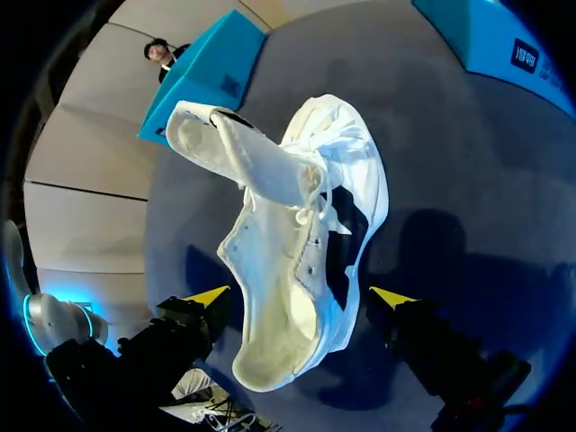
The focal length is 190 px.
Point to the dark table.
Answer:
(468, 207)

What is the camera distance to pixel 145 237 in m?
0.598

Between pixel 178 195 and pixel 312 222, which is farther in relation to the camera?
pixel 178 195

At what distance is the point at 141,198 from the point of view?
1079 millimetres

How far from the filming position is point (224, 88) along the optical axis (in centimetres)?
27.7

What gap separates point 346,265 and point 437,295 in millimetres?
109

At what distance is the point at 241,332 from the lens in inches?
10.56

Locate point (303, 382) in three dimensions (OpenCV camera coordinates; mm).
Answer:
(5, 238, 204)

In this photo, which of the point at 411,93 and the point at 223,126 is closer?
the point at 223,126

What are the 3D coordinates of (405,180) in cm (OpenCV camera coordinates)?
(10.8, -4.2, 17.1)

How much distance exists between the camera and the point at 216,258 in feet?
1.015

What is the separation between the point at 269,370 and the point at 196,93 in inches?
16.35

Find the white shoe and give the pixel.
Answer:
(297,253)

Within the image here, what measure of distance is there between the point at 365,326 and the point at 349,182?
15.3cm

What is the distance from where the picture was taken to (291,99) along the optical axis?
257 millimetres

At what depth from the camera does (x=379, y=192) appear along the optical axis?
160mm

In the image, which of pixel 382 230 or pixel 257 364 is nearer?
pixel 257 364

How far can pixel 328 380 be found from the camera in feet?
0.614

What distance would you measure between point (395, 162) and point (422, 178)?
3.4cm
